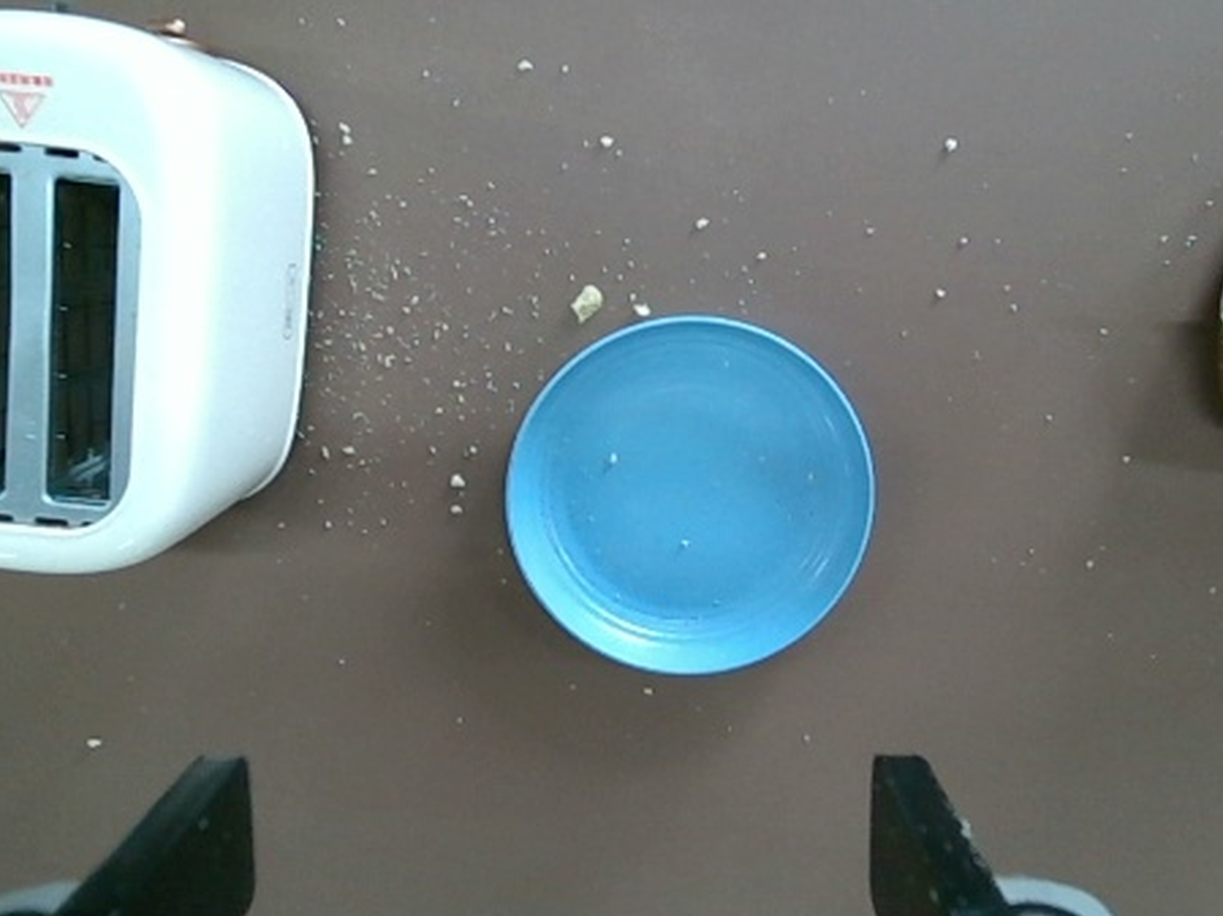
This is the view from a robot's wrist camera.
Left/right direction to push the blue plate at (691,479) to the toaster: left.
the on-screen vertical direction for getting the blue plate at (691,479) to the toaster is up
